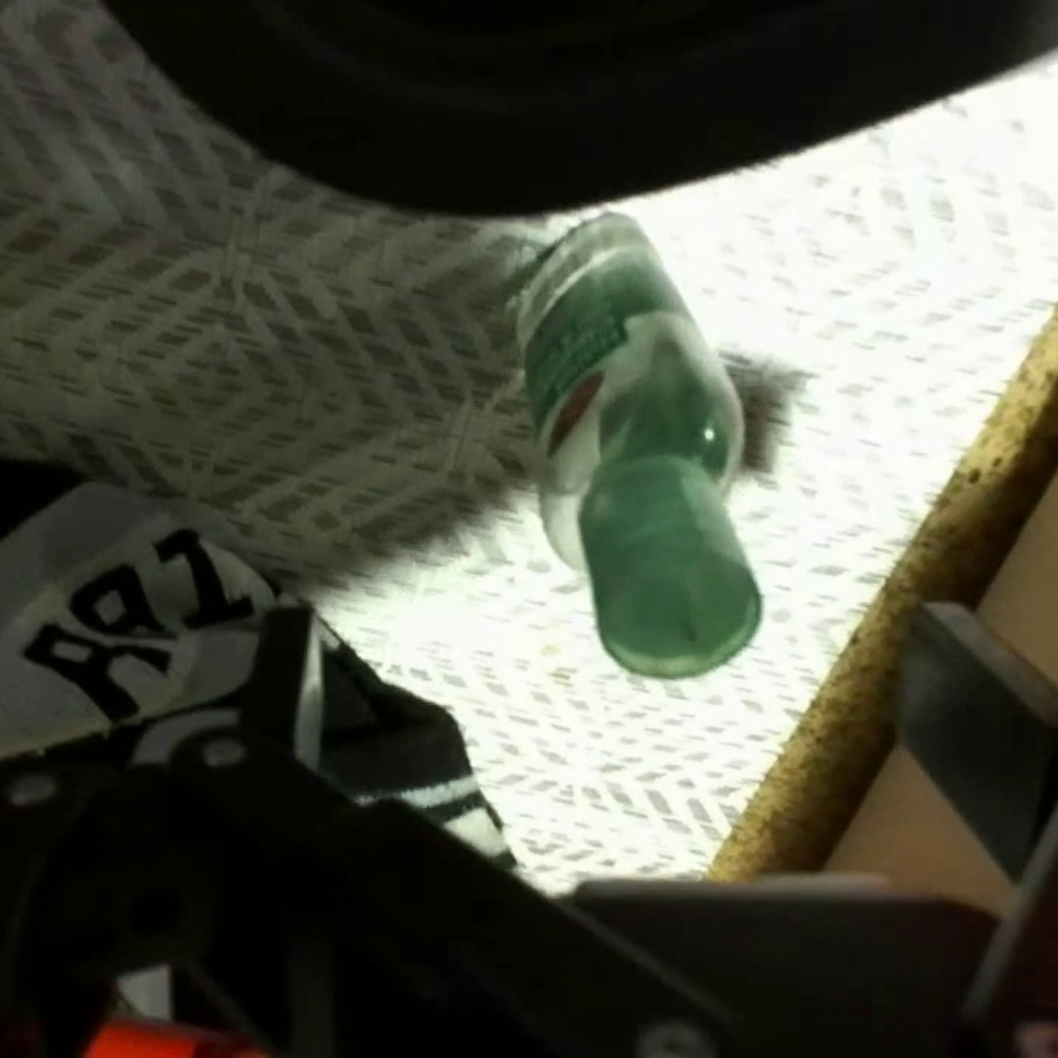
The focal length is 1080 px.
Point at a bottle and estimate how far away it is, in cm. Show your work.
Position in the image: (632, 398)
Edges: (546, 459), (741, 433)
Span in the image = √((741 − 546)² + (459 − 433)²) = 197 px
Actual span ≈ 3.1 cm
Distance = focal length × actual span ÷ span in the image = 1080 × 3.1 ÷ 197 = 17.0 cm
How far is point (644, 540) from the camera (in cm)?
15.0
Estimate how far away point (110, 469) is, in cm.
27.0
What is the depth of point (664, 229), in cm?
23.4
